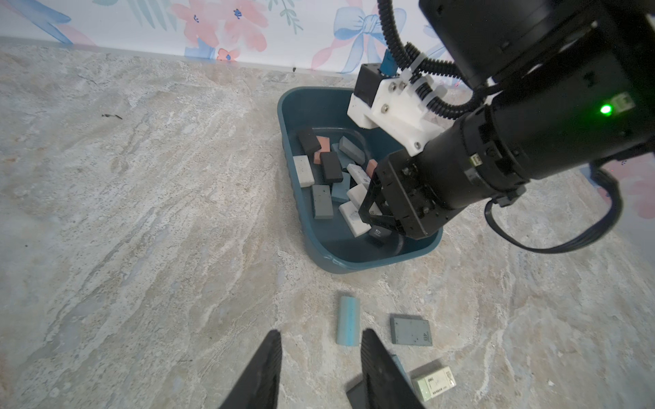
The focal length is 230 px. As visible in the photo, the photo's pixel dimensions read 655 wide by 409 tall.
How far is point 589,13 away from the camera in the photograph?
95 millimetres

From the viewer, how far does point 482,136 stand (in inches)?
5.60

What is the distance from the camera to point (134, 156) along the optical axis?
284 mm

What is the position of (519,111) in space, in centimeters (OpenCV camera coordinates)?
(10.6, -4.9, 12.4)

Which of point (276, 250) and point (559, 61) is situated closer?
point (559, 61)

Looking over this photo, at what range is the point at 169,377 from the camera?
7.81 inches

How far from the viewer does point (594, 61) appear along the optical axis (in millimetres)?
101

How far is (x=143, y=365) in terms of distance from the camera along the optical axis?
0.20m

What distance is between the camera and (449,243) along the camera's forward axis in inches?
13.17

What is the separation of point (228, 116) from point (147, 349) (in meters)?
0.29

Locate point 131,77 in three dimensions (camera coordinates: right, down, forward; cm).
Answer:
(-28.3, -18.1, 34.0)

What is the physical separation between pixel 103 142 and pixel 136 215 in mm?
110

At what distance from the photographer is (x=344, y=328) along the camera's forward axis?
0.779 feet

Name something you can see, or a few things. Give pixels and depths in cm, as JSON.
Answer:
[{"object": "light blue eraser", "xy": [347, 320], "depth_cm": 24.1}]

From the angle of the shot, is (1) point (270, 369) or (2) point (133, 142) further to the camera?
(2) point (133, 142)

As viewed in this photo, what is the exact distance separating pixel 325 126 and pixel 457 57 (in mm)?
258

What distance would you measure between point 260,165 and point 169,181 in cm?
10.9

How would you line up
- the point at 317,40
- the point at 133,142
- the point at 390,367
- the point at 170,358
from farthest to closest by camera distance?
the point at 317,40
the point at 133,142
the point at 170,358
the point at 390,367
